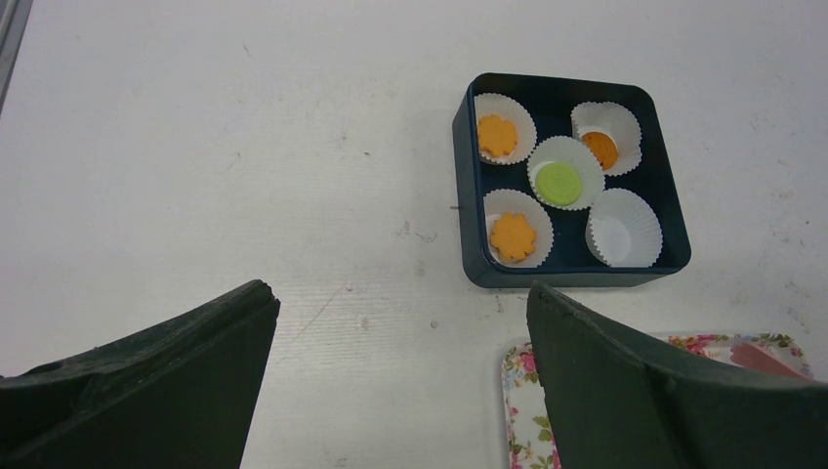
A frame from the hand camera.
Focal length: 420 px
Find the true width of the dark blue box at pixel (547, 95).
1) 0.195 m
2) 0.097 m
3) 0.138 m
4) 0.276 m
1)
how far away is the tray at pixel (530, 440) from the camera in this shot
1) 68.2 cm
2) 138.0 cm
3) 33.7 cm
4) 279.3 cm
3)
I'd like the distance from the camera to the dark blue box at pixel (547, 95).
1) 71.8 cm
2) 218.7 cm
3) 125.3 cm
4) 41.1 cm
4)
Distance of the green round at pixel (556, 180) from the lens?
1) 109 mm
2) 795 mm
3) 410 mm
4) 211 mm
3)
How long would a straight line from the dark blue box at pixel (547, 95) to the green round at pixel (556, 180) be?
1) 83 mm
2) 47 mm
1)
